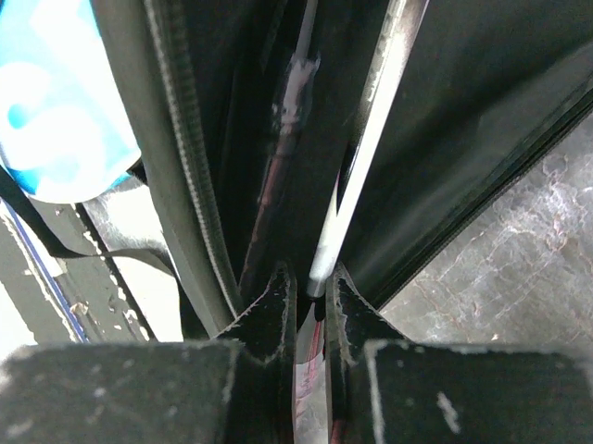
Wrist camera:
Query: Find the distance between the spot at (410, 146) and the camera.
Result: Roughly 192 mm from the viewpoint.
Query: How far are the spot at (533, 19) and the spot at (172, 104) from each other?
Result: It comes to 169 mm.
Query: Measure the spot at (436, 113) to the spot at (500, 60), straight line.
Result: That's roughly 35 mm.
